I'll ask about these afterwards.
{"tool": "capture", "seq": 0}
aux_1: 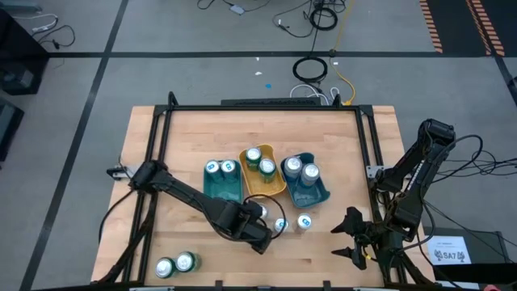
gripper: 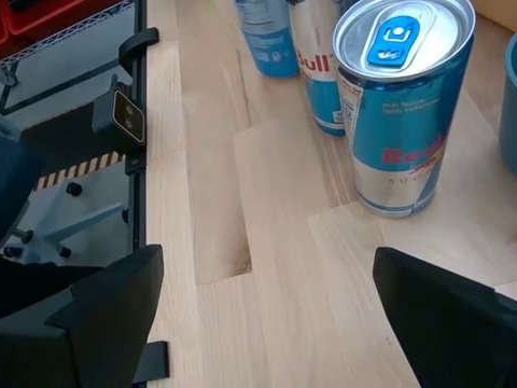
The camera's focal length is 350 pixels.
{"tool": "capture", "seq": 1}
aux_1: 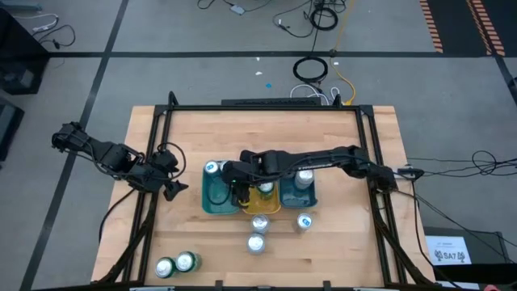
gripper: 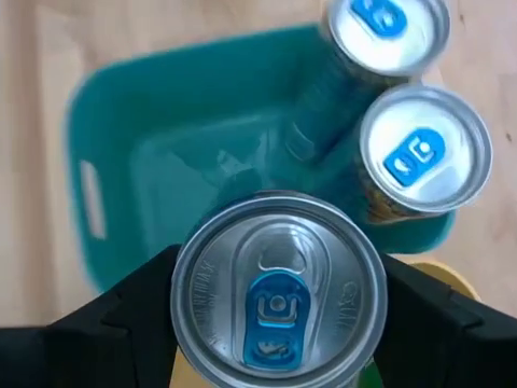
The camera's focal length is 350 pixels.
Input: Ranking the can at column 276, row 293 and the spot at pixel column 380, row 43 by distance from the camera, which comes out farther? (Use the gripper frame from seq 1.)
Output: The spot at pixel column 380, row 43
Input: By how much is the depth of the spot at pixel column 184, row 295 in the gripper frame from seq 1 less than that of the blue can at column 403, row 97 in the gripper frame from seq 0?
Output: 6.7 cm
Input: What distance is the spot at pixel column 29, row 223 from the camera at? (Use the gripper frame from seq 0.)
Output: 143.2 cm
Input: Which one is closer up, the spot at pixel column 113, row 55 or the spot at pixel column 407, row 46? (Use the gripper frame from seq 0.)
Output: The spot at pixel column 407, row 46
